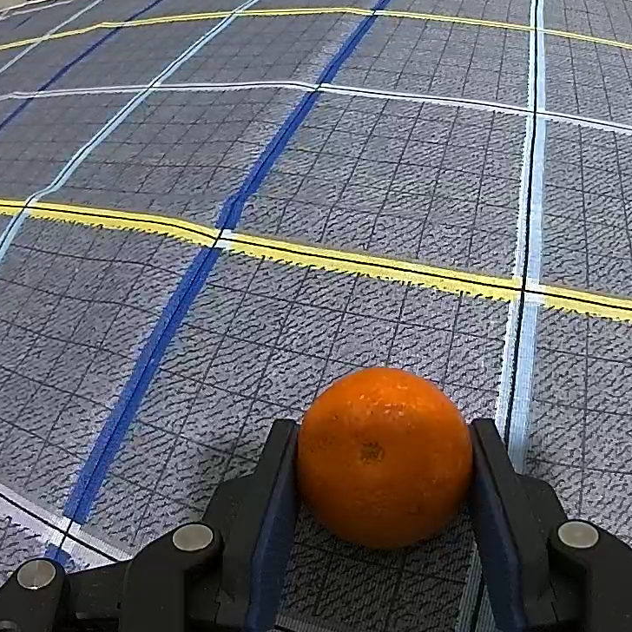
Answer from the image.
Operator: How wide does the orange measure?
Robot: 35 millimetres
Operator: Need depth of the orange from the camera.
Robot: 98 millimetres
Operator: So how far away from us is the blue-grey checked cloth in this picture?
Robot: 201 millimetres
